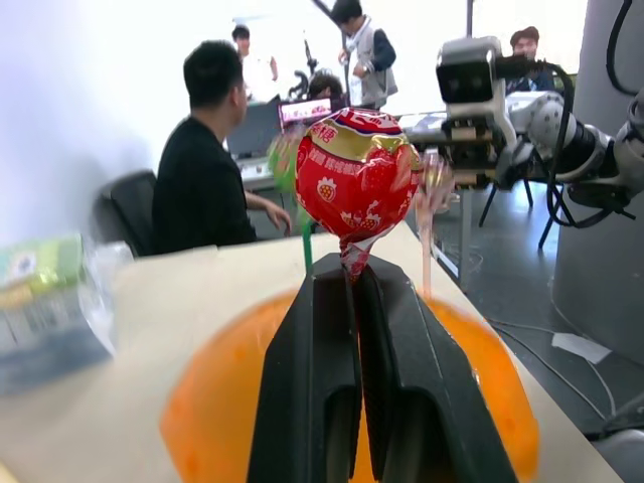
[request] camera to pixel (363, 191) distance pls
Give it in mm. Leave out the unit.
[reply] 78
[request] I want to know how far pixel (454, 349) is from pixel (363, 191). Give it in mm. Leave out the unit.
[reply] 34
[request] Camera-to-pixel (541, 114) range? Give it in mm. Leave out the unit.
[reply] 368
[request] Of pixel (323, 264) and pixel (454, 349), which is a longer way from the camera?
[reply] pixel (323, 264)
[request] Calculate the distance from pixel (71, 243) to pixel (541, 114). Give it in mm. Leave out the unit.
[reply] 653
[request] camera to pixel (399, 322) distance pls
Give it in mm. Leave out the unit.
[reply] 68
